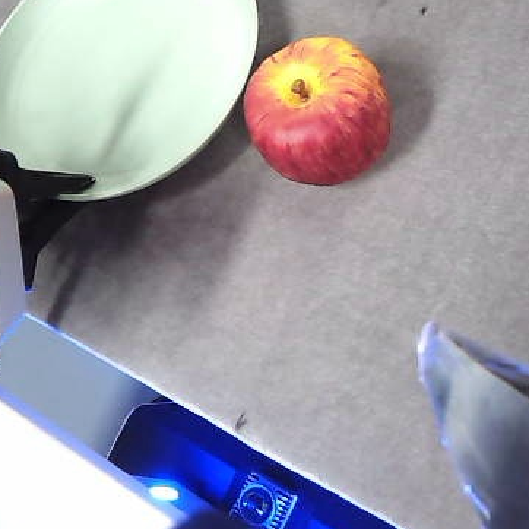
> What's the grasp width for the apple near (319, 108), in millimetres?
Approx. 68 millimetres
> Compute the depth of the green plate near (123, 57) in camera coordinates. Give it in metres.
Approx. 0.452 metres
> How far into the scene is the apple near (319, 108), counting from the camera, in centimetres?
Approx. 31.0 centimetres
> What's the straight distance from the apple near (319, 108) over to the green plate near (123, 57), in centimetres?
Approx. 18.8 centimetres
